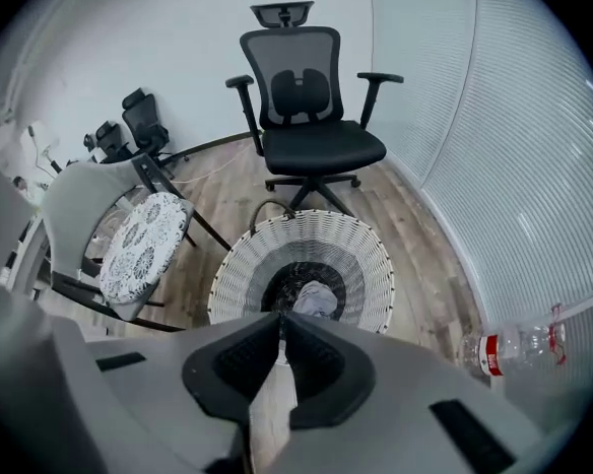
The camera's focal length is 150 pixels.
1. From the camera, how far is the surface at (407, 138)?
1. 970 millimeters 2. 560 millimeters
1
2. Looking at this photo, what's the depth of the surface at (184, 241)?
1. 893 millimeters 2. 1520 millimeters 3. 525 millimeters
1
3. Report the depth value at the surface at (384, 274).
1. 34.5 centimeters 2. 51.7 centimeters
1
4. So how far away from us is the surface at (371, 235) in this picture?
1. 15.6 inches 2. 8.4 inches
1
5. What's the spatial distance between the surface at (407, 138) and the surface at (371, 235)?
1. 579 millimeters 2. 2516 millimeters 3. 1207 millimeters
3
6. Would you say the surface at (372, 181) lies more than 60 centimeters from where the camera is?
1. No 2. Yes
2
